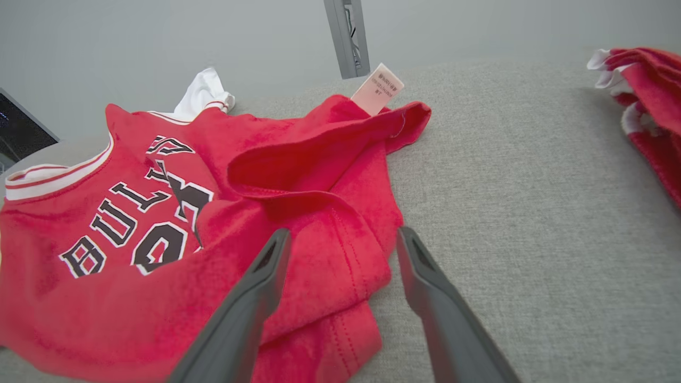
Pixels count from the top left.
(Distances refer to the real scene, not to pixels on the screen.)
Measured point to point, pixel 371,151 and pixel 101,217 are 22.8 cm apart.
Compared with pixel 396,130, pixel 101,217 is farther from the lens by 2.9 cm.
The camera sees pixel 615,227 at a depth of 12.1 cm.
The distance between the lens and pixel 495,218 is 13.9 cm.
